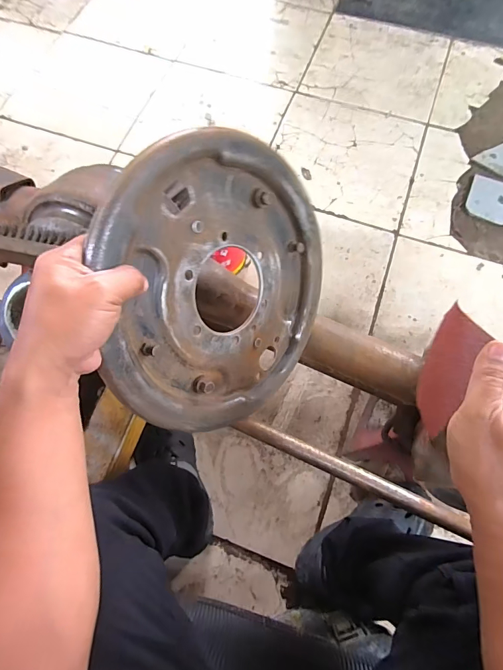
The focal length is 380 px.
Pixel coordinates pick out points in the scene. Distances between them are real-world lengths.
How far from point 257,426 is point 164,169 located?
0.30 meters

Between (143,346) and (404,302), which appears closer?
(143,346)

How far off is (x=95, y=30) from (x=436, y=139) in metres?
1.06

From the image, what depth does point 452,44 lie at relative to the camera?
1.14 metres

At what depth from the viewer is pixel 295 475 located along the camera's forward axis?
763mm

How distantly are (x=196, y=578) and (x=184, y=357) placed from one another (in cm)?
51.7

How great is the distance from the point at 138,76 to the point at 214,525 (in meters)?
1.23

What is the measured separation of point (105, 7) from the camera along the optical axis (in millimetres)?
1173

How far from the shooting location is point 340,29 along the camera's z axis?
1.16 m

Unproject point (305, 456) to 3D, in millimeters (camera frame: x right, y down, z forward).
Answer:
(65, 145, 455)

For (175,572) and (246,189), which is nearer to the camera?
(246,189)

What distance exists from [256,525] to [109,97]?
1218 mm

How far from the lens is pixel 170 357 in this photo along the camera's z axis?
0.37 meters

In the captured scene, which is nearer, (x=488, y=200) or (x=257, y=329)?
(x=257, y=329)

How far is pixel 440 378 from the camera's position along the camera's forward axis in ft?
1.12

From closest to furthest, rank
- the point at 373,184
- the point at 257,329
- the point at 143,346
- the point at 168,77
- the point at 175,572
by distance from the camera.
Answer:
the point at 143,346, the point at 257,329, the point at 175,572, the point at 373,184, the point at 168,77

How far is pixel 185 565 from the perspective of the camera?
696 mm

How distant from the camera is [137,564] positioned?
0.35m

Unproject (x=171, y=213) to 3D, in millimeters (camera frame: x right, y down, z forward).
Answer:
(-71, -107, 336)

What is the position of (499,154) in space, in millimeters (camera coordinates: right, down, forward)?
(662, -481, 1015)

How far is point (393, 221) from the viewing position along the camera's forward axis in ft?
3.19

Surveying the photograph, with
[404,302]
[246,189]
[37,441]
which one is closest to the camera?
[37,441]

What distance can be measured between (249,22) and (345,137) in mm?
529
